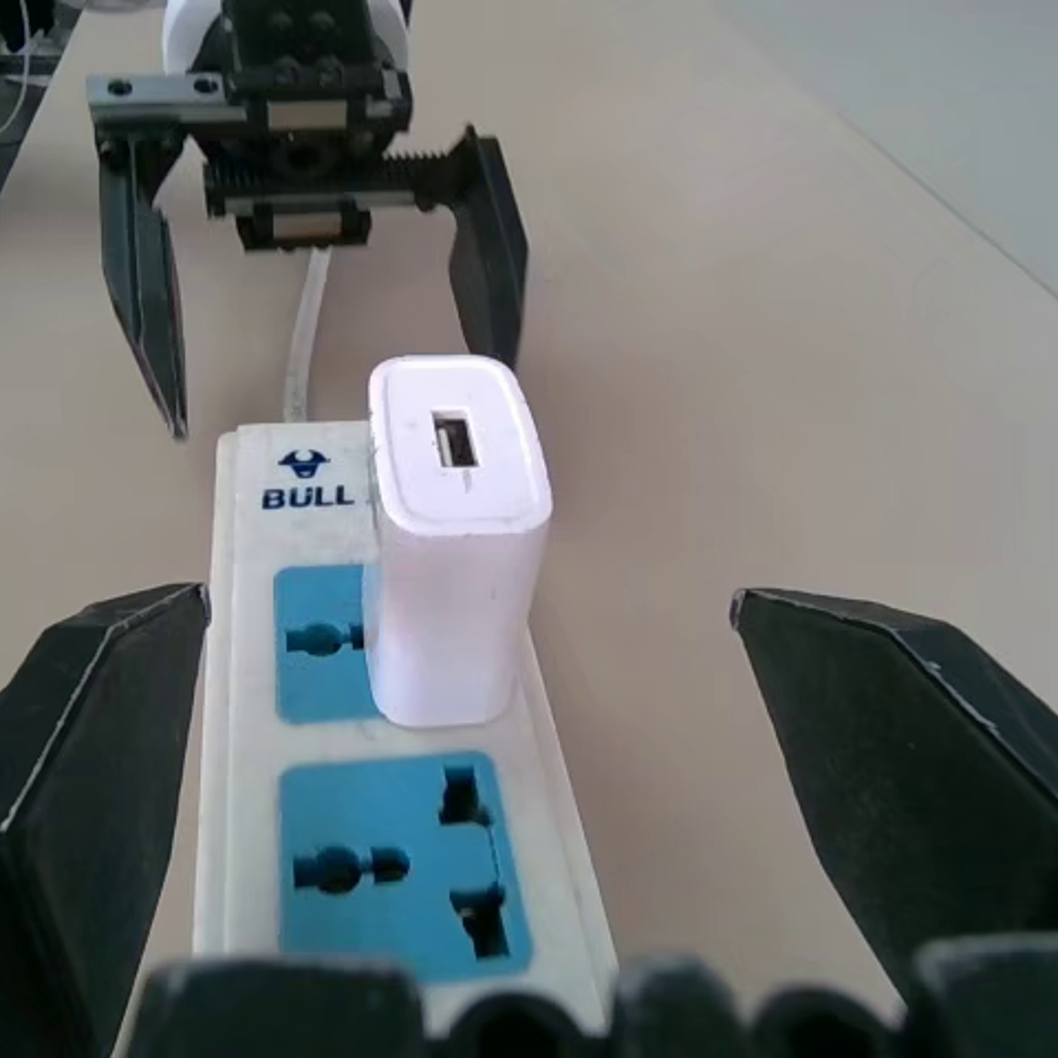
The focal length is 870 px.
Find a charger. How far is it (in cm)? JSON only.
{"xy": [459, 538], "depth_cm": 11.5}
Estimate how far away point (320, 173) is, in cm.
22.3
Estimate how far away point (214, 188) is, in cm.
22.1
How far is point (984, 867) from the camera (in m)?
0.064
